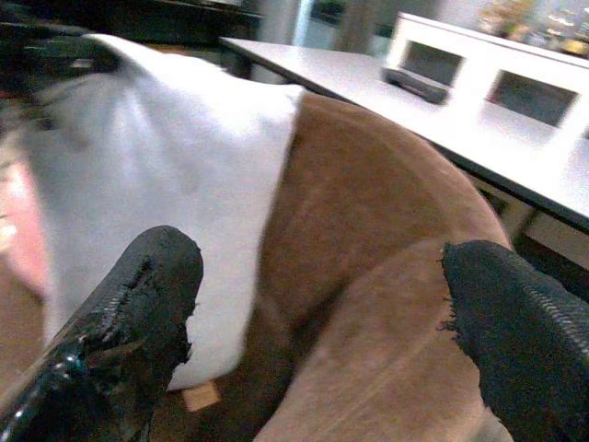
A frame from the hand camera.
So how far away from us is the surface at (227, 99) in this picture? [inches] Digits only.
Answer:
16.9
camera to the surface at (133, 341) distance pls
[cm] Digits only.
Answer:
6.5
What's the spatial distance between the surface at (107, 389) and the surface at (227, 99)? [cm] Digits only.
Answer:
40.4
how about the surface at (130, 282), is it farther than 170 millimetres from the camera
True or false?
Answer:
false
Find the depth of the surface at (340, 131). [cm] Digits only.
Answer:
66.8
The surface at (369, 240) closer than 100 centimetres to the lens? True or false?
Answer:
true
